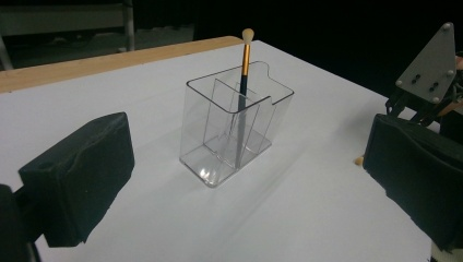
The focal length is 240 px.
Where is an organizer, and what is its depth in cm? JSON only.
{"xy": [228, 130], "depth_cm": 21.0}
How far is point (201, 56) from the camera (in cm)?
54.4
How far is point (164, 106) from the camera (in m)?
0.361
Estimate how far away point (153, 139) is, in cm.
30.2
